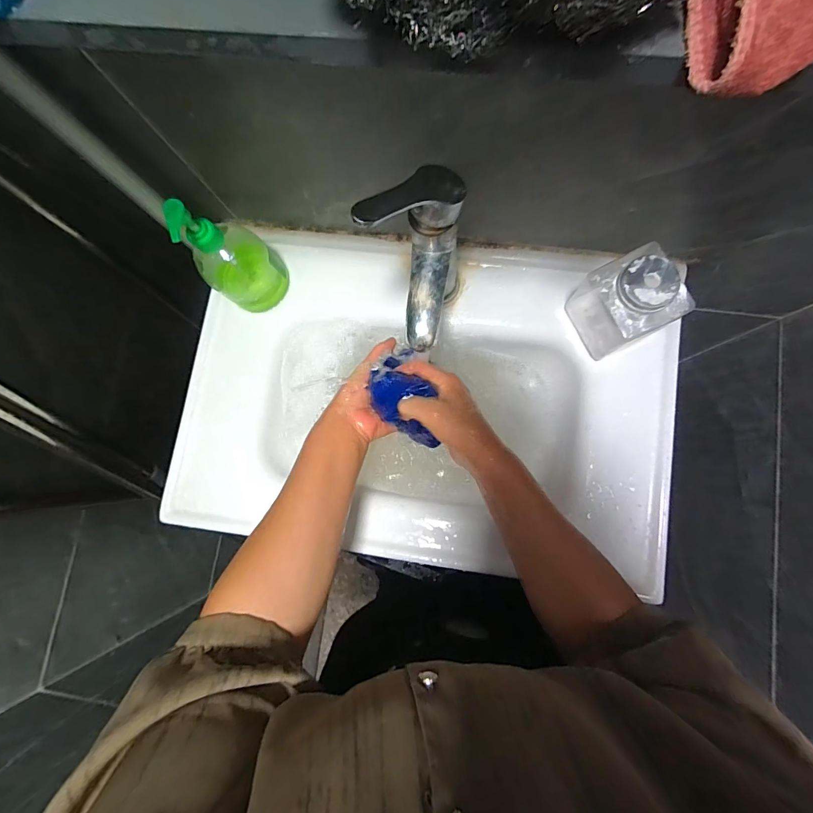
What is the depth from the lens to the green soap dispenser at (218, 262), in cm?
45.1
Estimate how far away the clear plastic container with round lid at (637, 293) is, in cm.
42.1
